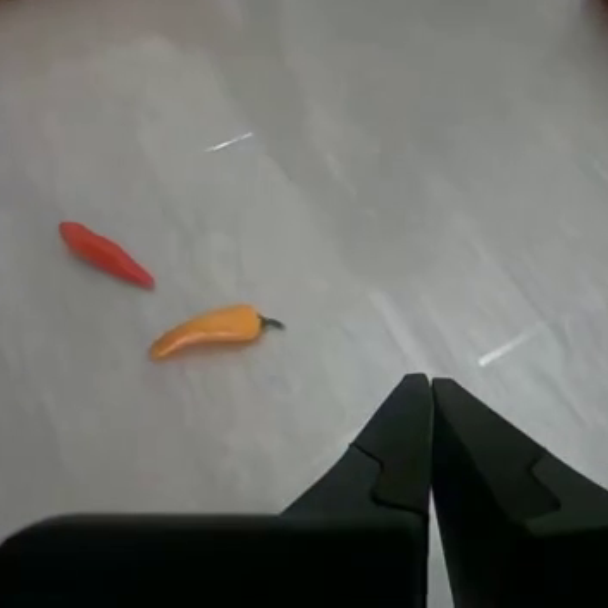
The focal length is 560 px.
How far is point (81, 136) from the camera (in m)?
0.321
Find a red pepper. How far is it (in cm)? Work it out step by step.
Location: (86, 243)
Edge pixels: (59, 229), (153, 281)
Size in pixels = sqrt((153 - 59)^2 + (281 - 229)^2) = 107 px
True size: about 5.4 cm
Depth = focal length * true size / size in pixels = 560 * 5.4 / 107 = 28.3 cm
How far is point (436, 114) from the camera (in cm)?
34.3
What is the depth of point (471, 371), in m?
0.278
